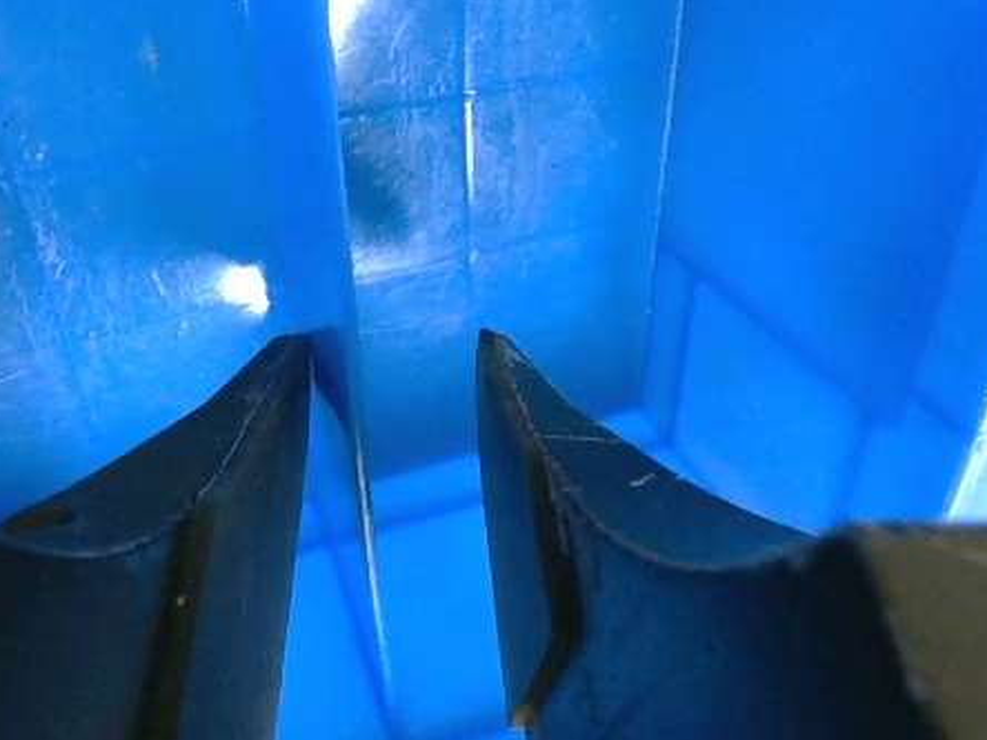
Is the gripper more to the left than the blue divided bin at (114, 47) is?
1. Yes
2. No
2. No
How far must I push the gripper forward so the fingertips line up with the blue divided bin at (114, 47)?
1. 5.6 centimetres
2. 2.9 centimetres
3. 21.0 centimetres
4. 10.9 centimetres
2. 2.9 centimetres
